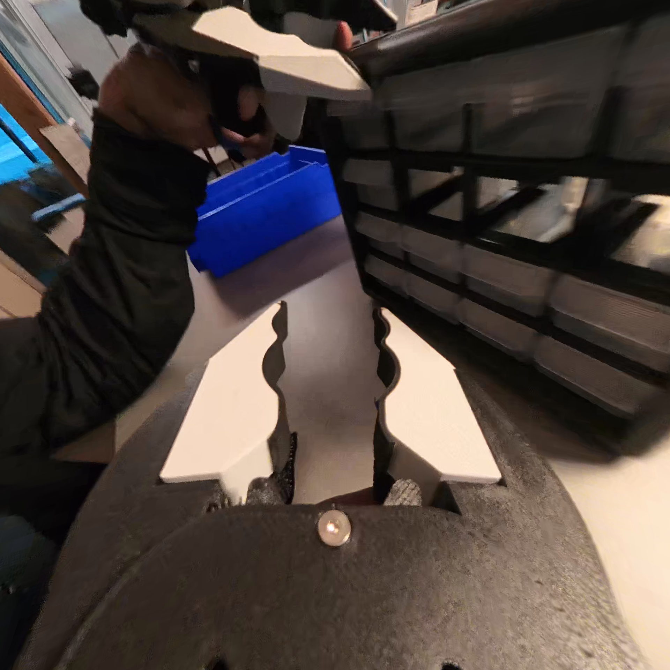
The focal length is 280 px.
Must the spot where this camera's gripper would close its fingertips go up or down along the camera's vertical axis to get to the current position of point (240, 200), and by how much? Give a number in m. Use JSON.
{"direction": "up", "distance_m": 0.193}

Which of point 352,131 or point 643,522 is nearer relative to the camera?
point 643,522

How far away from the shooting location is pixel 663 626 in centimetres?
12.7

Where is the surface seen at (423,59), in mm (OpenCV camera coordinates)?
(42, -132, 134)

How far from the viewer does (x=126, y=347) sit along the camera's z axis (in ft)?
0.970

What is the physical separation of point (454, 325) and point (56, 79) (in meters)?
7.289

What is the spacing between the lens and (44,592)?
0.266 m

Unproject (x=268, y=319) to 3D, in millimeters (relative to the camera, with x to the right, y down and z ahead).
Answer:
(-28, -6, 117)

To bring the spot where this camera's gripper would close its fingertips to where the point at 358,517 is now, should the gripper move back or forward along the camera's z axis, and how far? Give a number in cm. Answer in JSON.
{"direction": "back", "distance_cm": 10.1}

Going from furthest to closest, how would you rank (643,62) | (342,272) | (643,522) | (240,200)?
(240,200)
(342,272)
(643,522)
(643,62)

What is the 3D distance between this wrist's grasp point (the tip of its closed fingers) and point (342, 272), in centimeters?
26.2

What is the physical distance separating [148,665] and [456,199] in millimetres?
260

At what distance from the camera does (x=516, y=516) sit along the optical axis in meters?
0.057

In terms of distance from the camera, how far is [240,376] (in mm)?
89

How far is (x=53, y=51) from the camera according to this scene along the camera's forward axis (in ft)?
14.114

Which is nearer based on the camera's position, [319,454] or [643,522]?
[643,522]

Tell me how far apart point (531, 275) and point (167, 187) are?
0.291m

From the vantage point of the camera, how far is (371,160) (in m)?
0.216

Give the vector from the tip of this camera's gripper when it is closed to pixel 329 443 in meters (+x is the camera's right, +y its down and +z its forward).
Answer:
(-0.003, 0.104, 0.080)

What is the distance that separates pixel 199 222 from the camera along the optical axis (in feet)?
1.385

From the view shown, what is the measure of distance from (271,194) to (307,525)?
0.489 metres

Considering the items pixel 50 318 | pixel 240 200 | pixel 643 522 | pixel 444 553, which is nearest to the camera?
pixel 444 553

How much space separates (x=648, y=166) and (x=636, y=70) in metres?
0.031

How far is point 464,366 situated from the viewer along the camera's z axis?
246 mm

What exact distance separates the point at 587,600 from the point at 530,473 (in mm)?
22

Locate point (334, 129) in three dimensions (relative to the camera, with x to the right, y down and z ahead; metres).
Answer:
(-0.001, -0.163, 0.223)

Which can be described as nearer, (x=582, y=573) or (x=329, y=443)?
(x=582, y=573)
